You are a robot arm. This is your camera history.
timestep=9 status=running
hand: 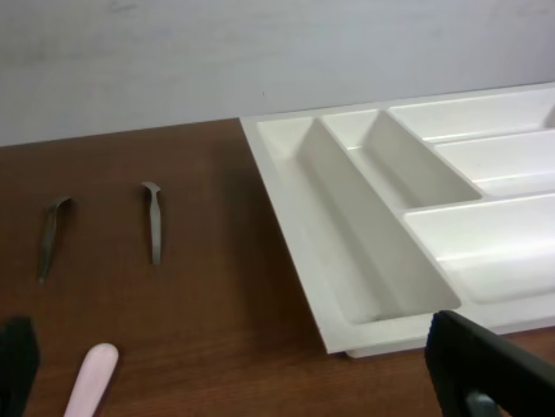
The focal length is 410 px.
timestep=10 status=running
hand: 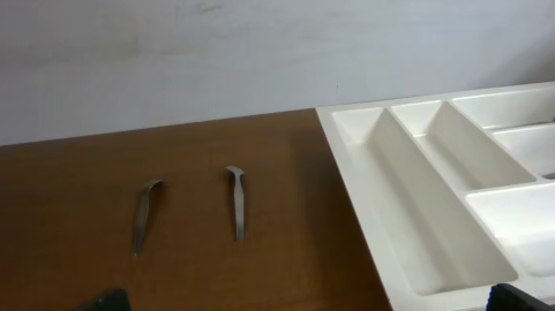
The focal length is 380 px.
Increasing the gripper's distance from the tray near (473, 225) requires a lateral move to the left.
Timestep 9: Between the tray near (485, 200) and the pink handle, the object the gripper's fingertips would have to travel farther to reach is the tray.
